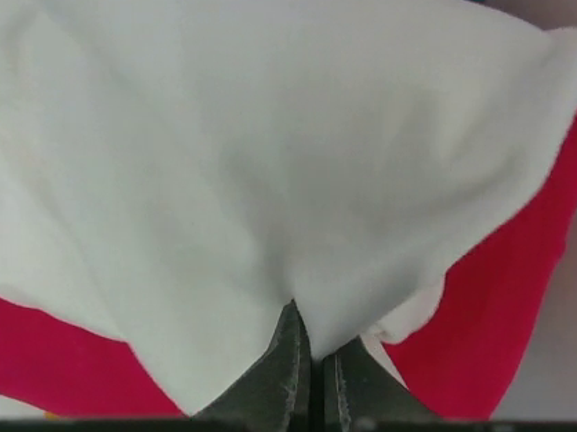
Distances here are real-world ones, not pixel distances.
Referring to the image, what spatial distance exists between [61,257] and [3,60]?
3.01 inches

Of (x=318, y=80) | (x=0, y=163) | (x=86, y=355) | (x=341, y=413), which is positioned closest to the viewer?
(x=341, y=413)

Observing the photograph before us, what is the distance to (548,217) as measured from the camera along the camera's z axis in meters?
0.230

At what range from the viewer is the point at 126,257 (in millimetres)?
193

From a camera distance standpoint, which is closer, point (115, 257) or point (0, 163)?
point (115, 257)

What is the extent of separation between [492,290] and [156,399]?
0.160m

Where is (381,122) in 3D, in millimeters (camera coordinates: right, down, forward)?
(27, -27, 158)

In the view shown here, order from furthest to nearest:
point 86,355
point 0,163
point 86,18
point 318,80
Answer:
point 86,355 > point 0,163 > point 86,18 > point 318,80

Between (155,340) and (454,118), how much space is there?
0.124 meters

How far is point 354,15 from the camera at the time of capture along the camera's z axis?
163 mm

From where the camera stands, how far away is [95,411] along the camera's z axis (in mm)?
247

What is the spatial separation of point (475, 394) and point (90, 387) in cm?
18.0

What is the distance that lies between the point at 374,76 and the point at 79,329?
16.9 cm

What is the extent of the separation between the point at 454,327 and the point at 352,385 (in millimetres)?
176

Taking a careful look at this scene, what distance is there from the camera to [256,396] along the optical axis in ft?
0.282

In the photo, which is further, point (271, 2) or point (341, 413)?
point (271, 2)

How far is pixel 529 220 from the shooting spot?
233 mm

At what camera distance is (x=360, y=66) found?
160 mm

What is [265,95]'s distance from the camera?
0.545 feet

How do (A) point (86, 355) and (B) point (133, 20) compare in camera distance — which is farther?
(A) point (86, 355)

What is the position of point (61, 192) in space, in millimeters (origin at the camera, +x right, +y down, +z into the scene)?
(-81, -8, 199)

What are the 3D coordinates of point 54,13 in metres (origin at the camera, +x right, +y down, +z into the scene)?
(-0.079, -0.069, 0.192)

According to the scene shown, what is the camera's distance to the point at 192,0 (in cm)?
17.2
